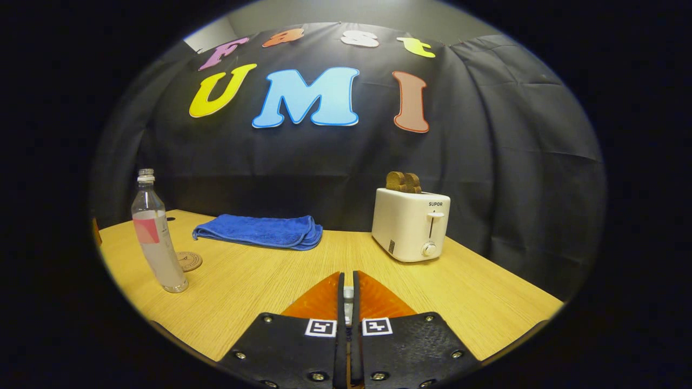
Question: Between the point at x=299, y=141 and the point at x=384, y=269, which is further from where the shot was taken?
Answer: The point at x=299, y=141

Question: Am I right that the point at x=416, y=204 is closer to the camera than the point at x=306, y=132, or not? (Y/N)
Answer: Y

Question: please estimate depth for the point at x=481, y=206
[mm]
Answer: 464 millimeters

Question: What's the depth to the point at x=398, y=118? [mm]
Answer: 505 millimeters

